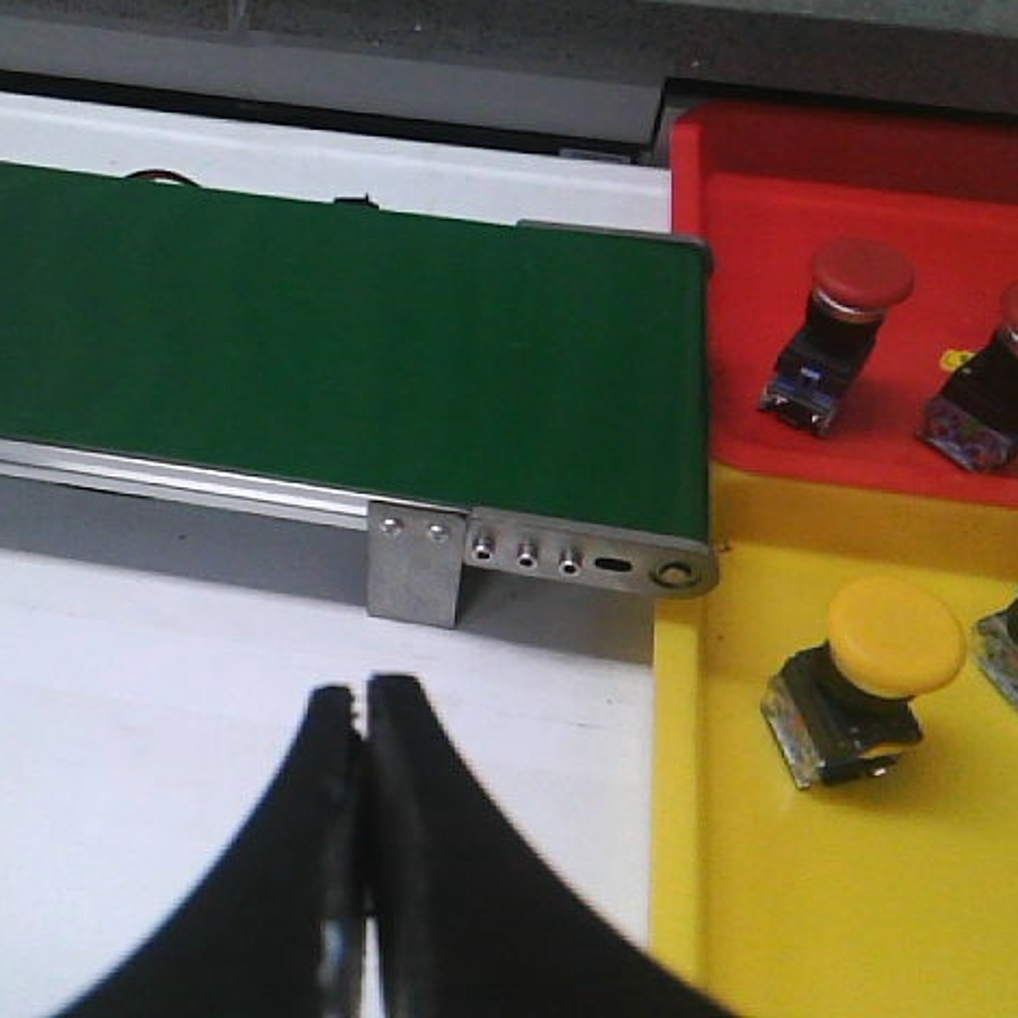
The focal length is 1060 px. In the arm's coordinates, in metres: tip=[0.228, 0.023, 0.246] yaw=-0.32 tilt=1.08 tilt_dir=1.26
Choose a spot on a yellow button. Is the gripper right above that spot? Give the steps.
Yellow button: pixel (871, 681)
Spot straight below the gripper: below the image
Gap right in the image ≈ 0.137 m
Gap up in the image ≈ 0.102 m
Image right, in the arm's axes = (cos(yaw), sin(yaw)) = (cos(-0.32), sin(-0.32)) = (0.949, -0.315)
Image up, in the arm's axes = (-sin(yaw), cos(yaw)) = (0.315, 0.949)
Move = gap right * image right + gap up * image up = 0.137 * (0.949, -0.315) + 0.102 * (0.315, 0.949) = (0.162, 0.054) m
Target = tip + move = (0.228, 0.023) + (0.162, 0.054) = (0.390, 0.077) m
Length of the move = sqrt(0.162^2 + 0.054^2) = 0.171 m
Lined up (within 0.02 m)? 0.171 >= 0.02, so no
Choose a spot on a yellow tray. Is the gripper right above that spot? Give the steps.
Yellow tray: pixel (731, 891)
Spot straight below the gripper: below the image
Gap right in the image ≈ 0.105 m
Gap up in the image ≈ 0.071 m
Image right, in the arm's axes = (cos(yaw), sin(yaw)) = (cos(-0.32), sin(-0.32)) = (0.949, -0.315)
Image up, in the arm's axes = (-sin(yaw), cos(yaw)) = (0.315, 0.949)
Move = gap right * image right + gap up * image up = 0.105 * (0.949, -0.315) + 0.071 * (0.315, 0.949) = (0.122, 0.034) m
Target = tip + move = (0.228, 0.023) + (0.122, 0.034) = (0.350, 0.057) m
Length of the move = sqrt(0.122^2 + 0.034^2) = 0.127 m
Lined up (within 0.02 m)? 0.127 >= 0.02, so no
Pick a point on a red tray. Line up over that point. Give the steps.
Red tray: pixel (731, 304)
Spot straight below the gripper: below the image
Gap right in the image ≈ 0.168 m
Gap up in the image ≈ 0.341 m
Image right, in the arm's axes = (cos(yaw), sin(yaw)) = (cos(-0.32), sin(-0.32)) = (0.949, -0.315)
Image up, in the arm's axes = (-sin(yaw), cos(yaw)) = (0.315, 0.949)
Move = gap right * image right + gap up * image up = 0.168 * (0.949, -0.315) + 0.341 * (0.315, 0.949) = (0.267, 0.271) m
Target = tip + move = (0.228, 0.023) + (0.267, 0.271) = (0.495, 0.294) m
Length of the move = sqrt(0.267^2 + 0.271^2) = 0.380 m
Lined up already (within 0.02 m)? 0.380 >= 0.02, so no
